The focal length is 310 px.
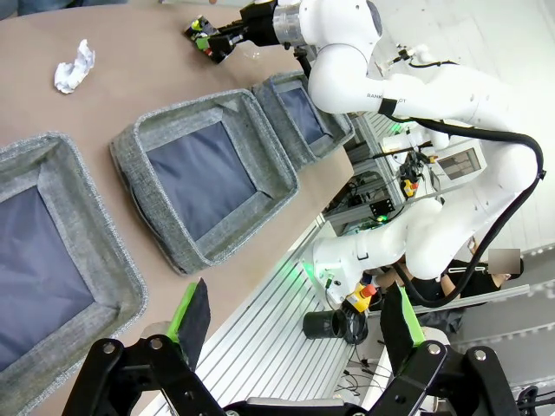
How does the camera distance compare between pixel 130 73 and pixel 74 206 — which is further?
pixel 130 73

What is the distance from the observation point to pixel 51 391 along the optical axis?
8.50 inches

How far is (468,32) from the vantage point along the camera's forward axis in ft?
6.581

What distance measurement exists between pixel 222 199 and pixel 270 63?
46.9cm

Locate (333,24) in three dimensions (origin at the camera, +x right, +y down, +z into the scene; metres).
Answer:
(0.100, -0.310, 0.443)

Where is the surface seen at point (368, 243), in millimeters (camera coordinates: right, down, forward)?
(256, 74, 800)

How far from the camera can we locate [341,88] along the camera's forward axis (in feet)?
1.538

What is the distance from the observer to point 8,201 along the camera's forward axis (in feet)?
0.918

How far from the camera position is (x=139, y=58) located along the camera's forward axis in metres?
0.485

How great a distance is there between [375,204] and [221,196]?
1.339m

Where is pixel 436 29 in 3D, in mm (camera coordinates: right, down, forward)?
(1412, -1594, 2108)

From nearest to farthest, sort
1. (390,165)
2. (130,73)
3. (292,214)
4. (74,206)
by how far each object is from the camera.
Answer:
(74,206) → (130,73) → (292,214) → (390,165)

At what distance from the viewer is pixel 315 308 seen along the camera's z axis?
2.851ft

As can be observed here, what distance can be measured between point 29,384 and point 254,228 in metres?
0.398

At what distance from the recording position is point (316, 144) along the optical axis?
0.778 metres

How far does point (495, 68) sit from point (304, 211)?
2.558m

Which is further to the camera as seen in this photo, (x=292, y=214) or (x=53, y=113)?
(x=292, y=214)

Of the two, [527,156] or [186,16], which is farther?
[186,16]

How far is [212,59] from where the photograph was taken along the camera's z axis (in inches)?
23.83

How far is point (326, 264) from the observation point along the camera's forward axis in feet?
2.756

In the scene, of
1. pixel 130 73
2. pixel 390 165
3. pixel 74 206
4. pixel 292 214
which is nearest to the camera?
pixel 74 206

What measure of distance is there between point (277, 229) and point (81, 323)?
0.435m

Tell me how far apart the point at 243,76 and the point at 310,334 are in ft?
2.211
